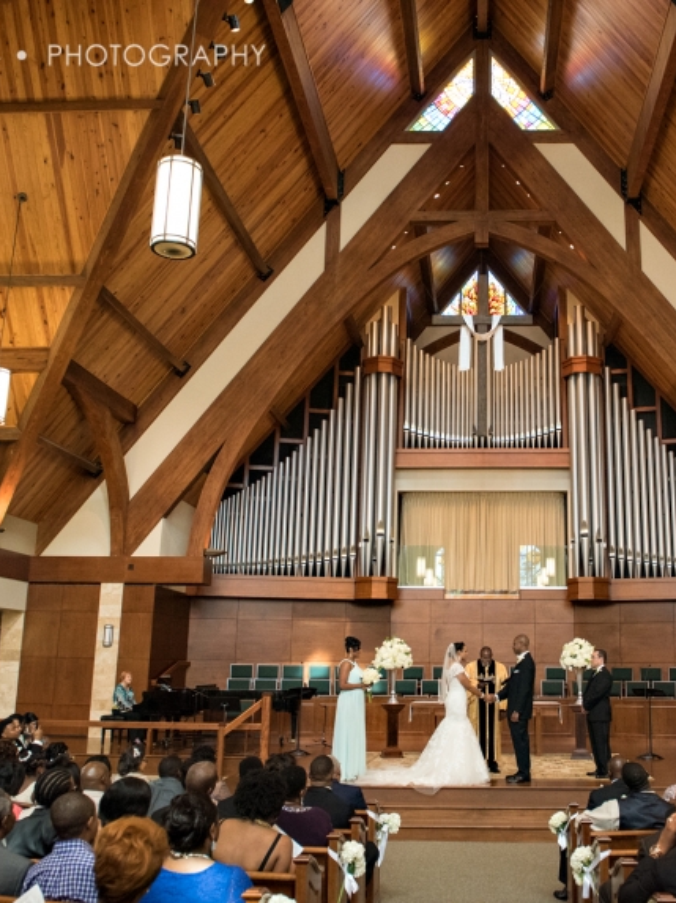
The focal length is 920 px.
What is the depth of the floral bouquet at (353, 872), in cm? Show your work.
Edges: (352, 840), (352, 897)
Real size ≈ 27.6 cm
Size in pixels = 897 − 840 = 57 px
Depth = focal length × real size ÷ size in pixels = 920 × 27.6 ÷ 57 = 445.5 cm
